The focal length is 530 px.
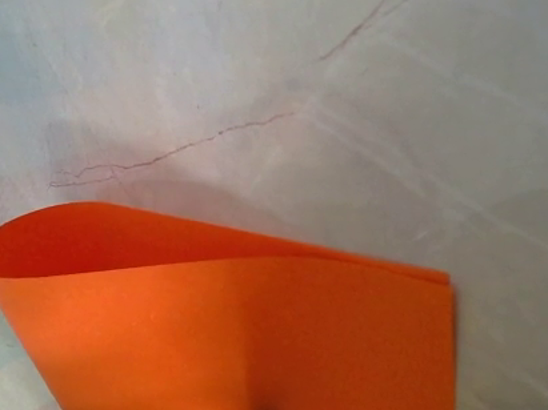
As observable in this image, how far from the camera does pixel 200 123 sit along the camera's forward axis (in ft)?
0.25

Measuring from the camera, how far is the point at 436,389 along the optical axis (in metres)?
0.06

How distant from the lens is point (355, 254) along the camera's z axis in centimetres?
6.5

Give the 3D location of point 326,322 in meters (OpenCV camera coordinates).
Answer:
(0.007, 0.016, 0.070)

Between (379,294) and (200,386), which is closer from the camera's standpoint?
(379,294)

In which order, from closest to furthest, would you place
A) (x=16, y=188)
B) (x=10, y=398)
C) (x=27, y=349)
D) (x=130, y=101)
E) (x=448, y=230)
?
1. (x=448, y=230)
2. (x=130, y=101)
3. (x=27, y=349)
4. (x=16, y=188)
5. (x=10, y=398)

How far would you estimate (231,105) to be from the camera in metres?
0.07

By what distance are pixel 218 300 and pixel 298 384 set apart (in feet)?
0.06

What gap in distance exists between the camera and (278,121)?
6.6 centimetres

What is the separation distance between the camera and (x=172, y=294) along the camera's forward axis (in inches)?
3.26

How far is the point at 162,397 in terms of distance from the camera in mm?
96

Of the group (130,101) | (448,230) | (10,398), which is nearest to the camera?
(448,230)

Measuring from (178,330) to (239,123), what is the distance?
0.122ft

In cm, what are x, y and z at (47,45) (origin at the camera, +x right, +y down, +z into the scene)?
(-4.2, -2.9, 9.7)

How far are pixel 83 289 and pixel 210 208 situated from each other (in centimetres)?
3.0

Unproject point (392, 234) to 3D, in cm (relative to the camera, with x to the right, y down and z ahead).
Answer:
(1.4, 0.4, 6.0)

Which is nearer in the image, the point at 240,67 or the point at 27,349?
the point at 240,67

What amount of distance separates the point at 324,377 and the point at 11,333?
15.0 cm

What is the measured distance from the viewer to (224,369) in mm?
85

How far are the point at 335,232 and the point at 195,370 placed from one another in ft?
0.13

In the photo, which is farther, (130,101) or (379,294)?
(130,101)

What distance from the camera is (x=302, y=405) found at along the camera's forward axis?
3.11 inches

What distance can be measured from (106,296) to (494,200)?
66 millimetres
